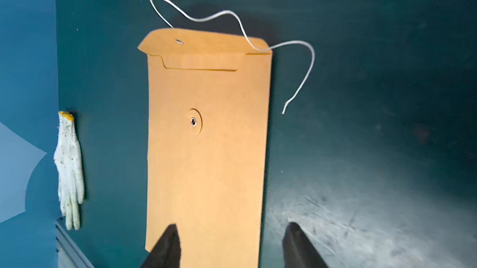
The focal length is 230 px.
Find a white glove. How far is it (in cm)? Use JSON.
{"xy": [69, 164], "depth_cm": 49.0}
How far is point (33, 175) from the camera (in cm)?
57.8
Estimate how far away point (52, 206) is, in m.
0.610
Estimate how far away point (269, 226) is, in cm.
18.7
